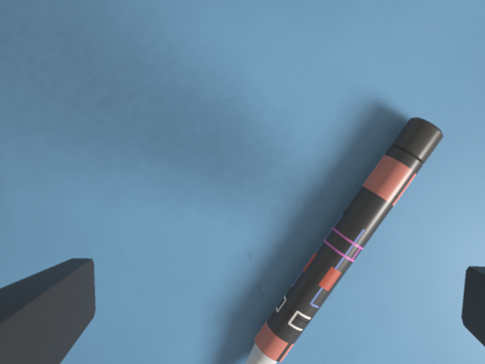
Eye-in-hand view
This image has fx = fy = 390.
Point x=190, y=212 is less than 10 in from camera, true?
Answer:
Yep.
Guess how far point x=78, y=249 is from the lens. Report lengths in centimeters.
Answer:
The camera is 15.5 cm from point x=78, y=249.
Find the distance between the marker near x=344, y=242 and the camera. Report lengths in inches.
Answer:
It's 5.6 in away.
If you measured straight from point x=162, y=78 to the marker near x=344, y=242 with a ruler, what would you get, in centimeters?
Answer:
Close to 9.0 cm.
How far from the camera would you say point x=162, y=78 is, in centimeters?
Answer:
Around 14.7 cm.
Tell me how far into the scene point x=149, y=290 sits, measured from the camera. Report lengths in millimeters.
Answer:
The depth is 158 mm.
